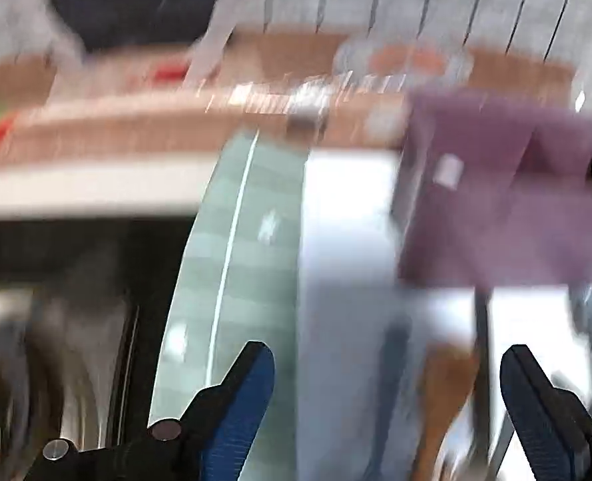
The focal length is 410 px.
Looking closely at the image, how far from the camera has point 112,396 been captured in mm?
204

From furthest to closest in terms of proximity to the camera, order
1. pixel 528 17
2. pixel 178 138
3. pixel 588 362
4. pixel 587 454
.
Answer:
pixel 178 138
pixel 528 17
pixel 588 362
pixel 587 454

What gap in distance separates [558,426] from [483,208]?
14.8cm

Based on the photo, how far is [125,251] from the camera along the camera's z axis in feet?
0.928

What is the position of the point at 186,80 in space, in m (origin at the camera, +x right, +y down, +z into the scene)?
(-0.098, -0.133, 0.322)

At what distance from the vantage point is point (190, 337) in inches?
9.04

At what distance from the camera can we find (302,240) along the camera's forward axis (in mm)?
293

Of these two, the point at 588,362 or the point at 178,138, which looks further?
the point at 178,138

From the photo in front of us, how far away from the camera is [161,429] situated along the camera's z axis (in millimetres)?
79

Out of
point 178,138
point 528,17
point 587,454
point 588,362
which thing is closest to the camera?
point 587,454

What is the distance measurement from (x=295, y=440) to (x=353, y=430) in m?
0.032

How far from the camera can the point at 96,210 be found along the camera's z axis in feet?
1.039

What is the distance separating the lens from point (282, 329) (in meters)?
0.242

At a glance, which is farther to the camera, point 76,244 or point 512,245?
point 76,244

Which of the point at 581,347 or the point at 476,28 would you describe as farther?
the point at 476,28

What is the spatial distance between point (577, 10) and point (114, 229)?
423 millimetres

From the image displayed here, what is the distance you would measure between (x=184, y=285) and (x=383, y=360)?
13.1 centimetres

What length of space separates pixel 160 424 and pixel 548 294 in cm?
27.7

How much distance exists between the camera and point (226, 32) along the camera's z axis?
0.960ft

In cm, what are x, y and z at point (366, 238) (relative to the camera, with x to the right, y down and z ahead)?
(5.2, -0.2, 29.7)

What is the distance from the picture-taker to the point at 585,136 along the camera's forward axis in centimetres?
23.6

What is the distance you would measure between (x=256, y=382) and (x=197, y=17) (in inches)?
11.19

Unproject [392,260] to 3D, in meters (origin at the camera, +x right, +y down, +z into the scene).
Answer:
(0.068, 0.014, 0.282)
